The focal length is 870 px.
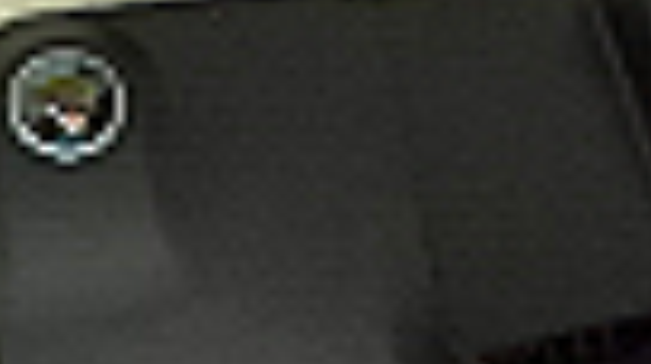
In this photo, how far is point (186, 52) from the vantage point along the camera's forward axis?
1.560 feet

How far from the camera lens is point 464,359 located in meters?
0.44

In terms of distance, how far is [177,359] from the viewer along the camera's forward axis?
17.73 inches

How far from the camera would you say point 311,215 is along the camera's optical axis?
0.47 m

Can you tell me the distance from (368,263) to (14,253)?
0.569 feet

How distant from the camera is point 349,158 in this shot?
48.0cm

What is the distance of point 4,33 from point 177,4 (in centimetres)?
8.6

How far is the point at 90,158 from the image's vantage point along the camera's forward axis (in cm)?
45.5

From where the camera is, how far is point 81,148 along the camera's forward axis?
1.482ft

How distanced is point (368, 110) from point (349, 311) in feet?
0.37

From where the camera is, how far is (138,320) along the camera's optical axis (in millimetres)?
451

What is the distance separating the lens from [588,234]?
53.3 centimetres

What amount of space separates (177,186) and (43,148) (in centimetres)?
6.6

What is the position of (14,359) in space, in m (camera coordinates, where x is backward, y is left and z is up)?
(-0.439, 0.145, -0.083)

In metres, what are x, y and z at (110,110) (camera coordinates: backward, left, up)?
(-0.454, 0.107, 0.037)

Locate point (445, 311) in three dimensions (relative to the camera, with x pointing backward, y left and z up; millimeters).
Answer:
(-465, -65, -69)

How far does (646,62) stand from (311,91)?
0.761 ft

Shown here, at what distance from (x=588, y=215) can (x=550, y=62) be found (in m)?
0.11
